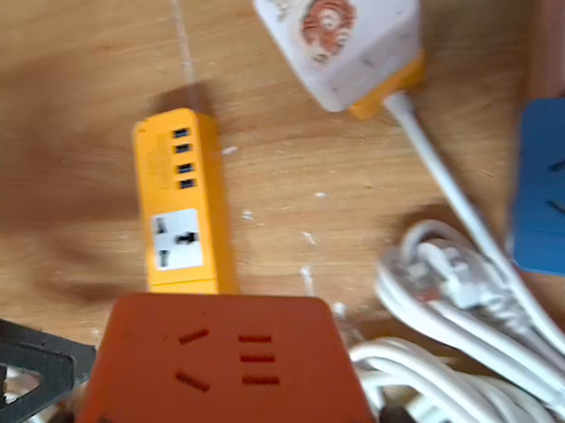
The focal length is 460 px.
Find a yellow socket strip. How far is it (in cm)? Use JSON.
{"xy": [177, 142], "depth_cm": 29.8}
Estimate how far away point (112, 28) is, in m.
0.364
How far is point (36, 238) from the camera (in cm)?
38.2
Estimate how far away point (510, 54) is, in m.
0.250
